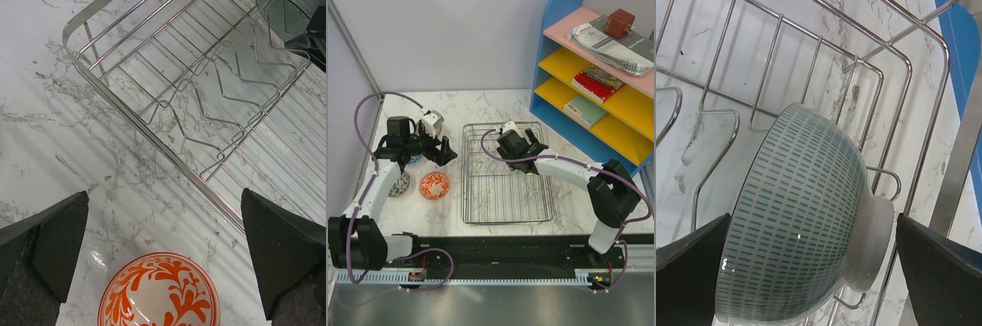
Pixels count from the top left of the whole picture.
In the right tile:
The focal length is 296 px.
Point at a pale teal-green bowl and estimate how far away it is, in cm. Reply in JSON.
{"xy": [802, 241], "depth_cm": 10.6}
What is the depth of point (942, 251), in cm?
9.6
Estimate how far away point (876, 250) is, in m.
0.123
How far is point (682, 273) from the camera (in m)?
0.095
